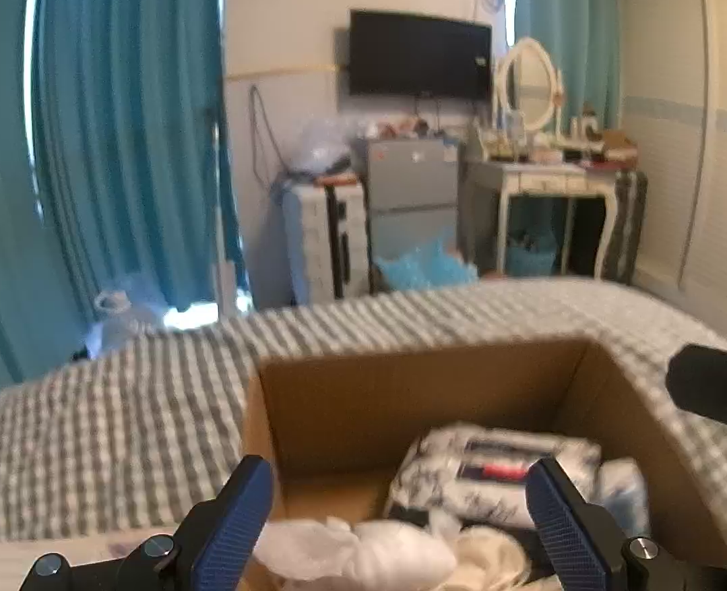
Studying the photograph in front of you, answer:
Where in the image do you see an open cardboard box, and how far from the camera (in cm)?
[400, 387], 23.8 cm

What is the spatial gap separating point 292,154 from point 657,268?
2.123m

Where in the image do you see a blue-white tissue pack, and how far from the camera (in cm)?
[624,495], 14.4 cm

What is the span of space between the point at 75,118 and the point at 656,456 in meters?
2.193

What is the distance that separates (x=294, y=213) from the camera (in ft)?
5.450

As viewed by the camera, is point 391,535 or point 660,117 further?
point 660,117

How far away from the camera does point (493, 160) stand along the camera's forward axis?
181.4 centimetres

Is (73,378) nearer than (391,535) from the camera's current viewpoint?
No

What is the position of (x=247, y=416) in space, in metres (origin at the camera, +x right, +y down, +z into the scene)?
(-0.055, 0.056, 0.185)

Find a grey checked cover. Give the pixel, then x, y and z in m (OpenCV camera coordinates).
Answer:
[63, 442], at (-0.285, 0.123, 0.297)

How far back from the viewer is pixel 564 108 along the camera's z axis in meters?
1.990

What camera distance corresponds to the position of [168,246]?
183.0 cm

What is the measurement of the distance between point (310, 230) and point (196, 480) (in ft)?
4.484

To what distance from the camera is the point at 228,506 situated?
0.083 metres

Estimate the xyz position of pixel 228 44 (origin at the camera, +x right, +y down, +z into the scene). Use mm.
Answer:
(-623, -1155, 1572)

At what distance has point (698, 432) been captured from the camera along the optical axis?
0.880 feet

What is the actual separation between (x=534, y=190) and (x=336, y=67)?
3.490ft

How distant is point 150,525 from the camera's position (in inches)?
9.22

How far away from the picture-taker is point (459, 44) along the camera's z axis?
1741 mm

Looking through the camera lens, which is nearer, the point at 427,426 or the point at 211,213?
the point at 427,426

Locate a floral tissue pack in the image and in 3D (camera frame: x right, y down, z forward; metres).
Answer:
[488,468], at (0.065, 0.090, 0.198)
